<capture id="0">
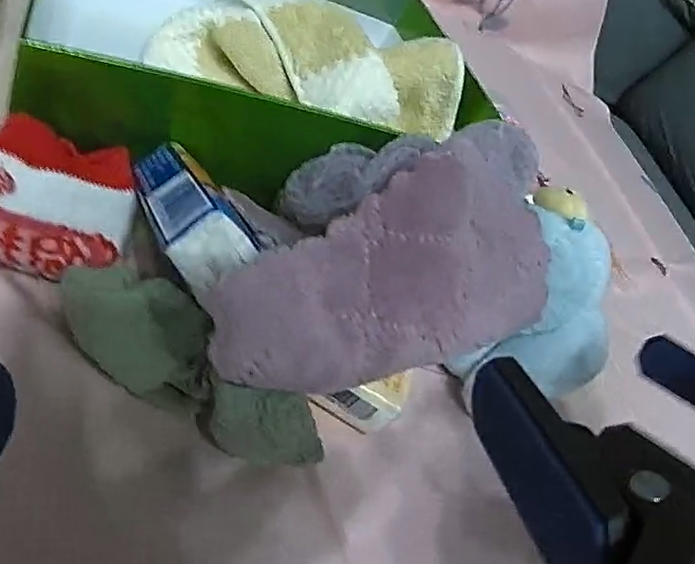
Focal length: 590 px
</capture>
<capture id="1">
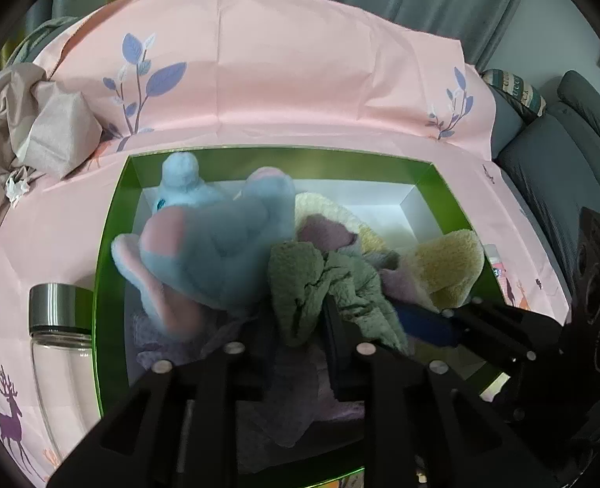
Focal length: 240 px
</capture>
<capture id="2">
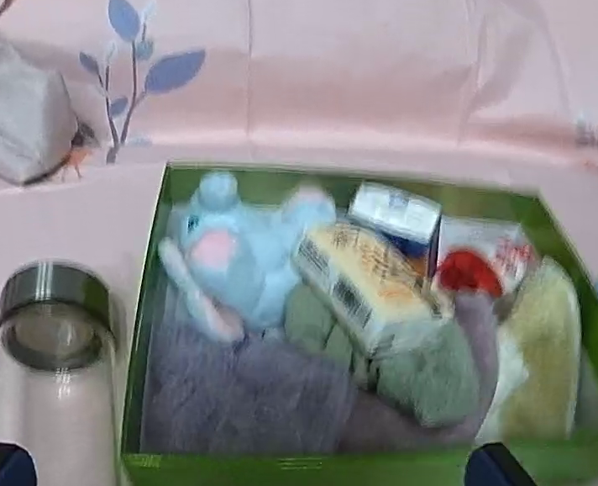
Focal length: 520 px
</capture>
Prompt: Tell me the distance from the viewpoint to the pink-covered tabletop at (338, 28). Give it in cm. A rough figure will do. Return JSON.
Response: {"value_cm": 48}

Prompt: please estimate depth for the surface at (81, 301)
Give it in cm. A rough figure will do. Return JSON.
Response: {"value_cm": 24}

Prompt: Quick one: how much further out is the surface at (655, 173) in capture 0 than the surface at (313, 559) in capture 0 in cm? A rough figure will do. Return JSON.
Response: {"value_cm": 66}

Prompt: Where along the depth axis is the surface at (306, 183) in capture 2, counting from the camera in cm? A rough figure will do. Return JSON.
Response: {"value_cm": 34}

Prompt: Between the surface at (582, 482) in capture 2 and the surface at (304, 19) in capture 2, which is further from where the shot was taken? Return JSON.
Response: {"value": "surface at (304, 19) in capture 2"}

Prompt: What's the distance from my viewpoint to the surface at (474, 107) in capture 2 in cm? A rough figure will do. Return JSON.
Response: {"value_cm": 55}

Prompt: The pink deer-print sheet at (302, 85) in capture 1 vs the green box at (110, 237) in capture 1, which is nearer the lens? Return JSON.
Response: {"value": "green box"}

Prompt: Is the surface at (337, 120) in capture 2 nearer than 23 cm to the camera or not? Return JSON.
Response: {"value": false}

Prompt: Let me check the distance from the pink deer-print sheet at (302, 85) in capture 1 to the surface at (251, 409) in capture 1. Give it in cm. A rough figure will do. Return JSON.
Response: {"value_cm": 37}

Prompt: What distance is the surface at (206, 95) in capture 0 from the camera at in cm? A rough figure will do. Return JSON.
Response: {"value_cm": 21}

